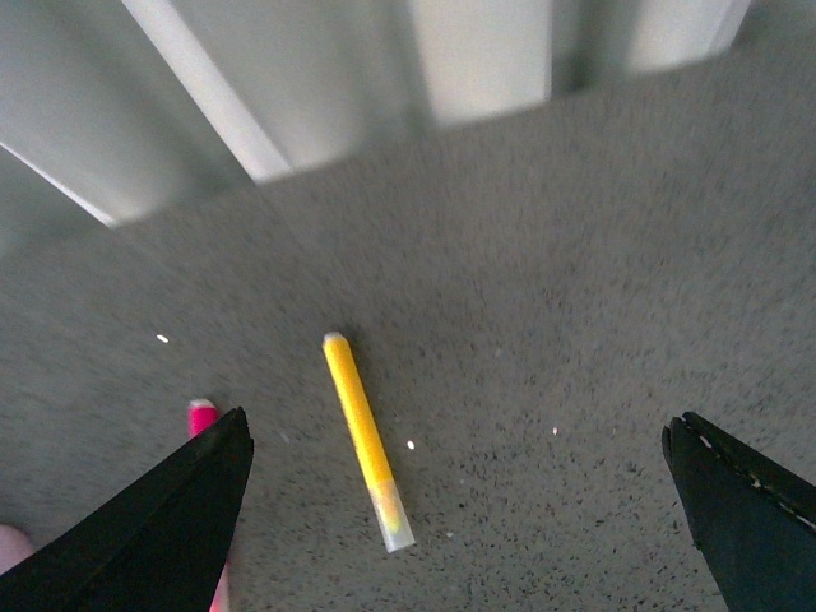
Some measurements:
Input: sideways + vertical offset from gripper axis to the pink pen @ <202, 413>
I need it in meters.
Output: 0.143 left and 0.152 down
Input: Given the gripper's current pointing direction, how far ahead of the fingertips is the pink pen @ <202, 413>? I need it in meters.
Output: 0.175
